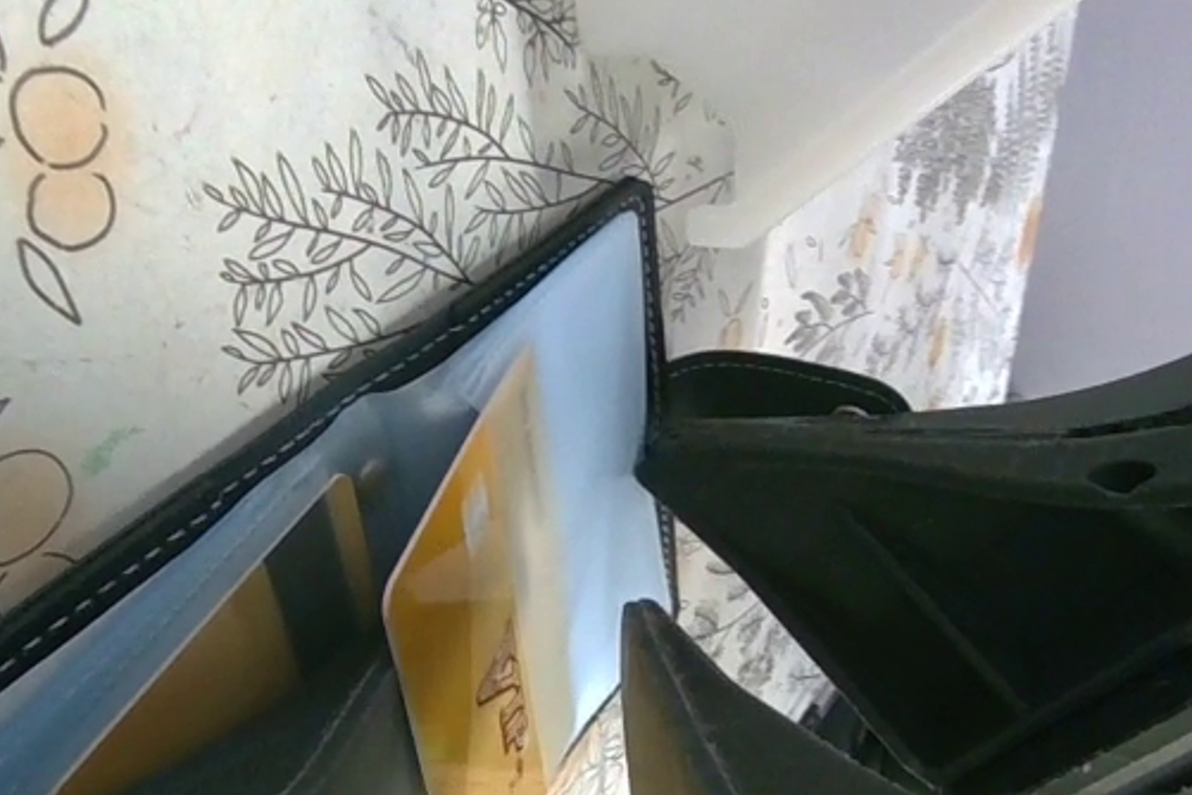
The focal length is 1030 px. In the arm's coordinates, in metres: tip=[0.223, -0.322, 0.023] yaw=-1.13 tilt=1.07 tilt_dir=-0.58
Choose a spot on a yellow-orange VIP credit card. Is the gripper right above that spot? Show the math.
Yellow-orange VIP credit card: at (469, 615)
Spot straight below the gripper: (506, 607)
Gap right in the picture ≈ -0.010 m
Gap up in the picture ≈ 0.004 m
Picture right, in the arm's axes = (cos(yaw), sin(yaw)) = (cos(-1.13), sin(-1.13)) = (0.427, -0.904)
Picture up, in the arm's axes = (-sin(yaw), cos(yaw)) = (0.904, 0.427)
Move = gap right * picture right + gap up * picture up = -0.010 * (0.427, -0.904) + 0.004 * (0.904, 0.427) = (-0.001, 0.011) m
Goal = tip + move = (0.223, -0.322) + (-0.001, 0.011) = (0.222, -0.311) m
Length of the move = sqrt((-0.001)^2 + 0.011^2) = 0.011 m
Lined up (within 0.02 m)? 0.011 < 0.02, so yes
